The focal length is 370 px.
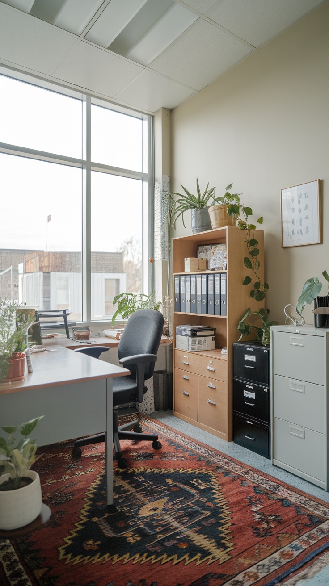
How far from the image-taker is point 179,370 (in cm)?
352

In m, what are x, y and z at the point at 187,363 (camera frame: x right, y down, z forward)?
(0.21, 0.65, 3.40)

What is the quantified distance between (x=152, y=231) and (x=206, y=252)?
3.36ft

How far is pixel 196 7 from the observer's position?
8.90ft

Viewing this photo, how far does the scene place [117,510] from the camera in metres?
1.99

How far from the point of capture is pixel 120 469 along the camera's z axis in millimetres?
2471

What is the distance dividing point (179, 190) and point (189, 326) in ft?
5.40

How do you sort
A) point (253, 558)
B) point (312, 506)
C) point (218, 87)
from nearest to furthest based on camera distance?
point (253, 558)
point (312, 506)
point (218, 87)

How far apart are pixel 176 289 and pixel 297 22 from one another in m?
2.36

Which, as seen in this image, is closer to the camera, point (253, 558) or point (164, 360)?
point (253, 558)

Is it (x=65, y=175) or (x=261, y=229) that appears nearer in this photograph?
(x=261, y=229)

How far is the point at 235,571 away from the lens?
1545 mm

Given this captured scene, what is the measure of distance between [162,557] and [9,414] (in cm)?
94

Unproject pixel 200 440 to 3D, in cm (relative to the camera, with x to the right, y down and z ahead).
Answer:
(28, 118, 297)

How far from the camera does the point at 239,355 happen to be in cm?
284

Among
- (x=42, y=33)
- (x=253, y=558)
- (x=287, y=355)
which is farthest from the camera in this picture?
(x=42, y=33)

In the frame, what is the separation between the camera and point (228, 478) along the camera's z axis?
2.34 meters

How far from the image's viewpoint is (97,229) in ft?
13.4

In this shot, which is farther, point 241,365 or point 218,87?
point 218,87

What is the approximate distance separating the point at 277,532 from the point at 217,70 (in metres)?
3.67

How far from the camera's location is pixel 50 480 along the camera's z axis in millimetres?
2330

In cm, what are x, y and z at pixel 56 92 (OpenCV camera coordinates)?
(-114, -210, 389)

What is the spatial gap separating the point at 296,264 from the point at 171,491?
6.01ft
